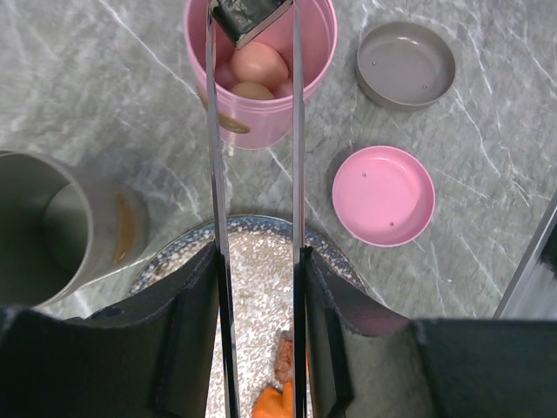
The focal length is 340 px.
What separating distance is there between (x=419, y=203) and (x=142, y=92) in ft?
1.082

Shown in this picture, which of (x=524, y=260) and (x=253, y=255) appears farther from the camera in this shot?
(x=524, y=260)

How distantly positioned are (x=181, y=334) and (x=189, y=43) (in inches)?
7.90

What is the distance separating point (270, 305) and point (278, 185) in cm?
13.2

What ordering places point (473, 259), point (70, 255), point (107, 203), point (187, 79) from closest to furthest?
point (107, 203) → point (70, 255) → point (187, 79) → point (473, 259)

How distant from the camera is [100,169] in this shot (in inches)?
14.08

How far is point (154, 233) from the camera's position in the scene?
0.364 metres

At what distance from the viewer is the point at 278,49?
1.127 feet

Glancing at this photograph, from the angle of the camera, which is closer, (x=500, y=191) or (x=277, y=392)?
(x=277, y=392)

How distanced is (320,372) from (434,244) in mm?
374

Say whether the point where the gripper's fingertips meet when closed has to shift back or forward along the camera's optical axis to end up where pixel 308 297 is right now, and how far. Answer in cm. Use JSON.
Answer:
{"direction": "back", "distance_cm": 3.9}

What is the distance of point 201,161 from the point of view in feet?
1.221

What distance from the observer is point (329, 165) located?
1.286 feet

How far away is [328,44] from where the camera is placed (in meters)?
0.243

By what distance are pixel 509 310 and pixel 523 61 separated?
31.6 centimetres

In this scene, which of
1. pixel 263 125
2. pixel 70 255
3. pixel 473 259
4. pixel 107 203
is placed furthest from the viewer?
pixel 473 259

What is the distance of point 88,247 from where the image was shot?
0.209 metres

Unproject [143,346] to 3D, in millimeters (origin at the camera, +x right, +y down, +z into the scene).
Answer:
(-23, 23, 57)

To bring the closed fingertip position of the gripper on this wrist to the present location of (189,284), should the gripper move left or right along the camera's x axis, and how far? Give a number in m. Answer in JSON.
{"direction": "left", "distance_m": 0.019}

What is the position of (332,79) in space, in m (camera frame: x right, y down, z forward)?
(0.064, -0.153, 0.395)

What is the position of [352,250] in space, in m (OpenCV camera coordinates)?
(0.086, 0.045, 0.393)

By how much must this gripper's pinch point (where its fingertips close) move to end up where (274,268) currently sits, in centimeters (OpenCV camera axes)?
(0.3, 4.5, 22.1)

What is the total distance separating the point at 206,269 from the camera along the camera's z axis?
11.1cm

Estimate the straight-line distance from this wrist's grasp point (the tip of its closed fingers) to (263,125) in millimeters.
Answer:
160

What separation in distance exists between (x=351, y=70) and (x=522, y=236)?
297 millimetres

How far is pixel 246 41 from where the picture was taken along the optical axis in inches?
6.81
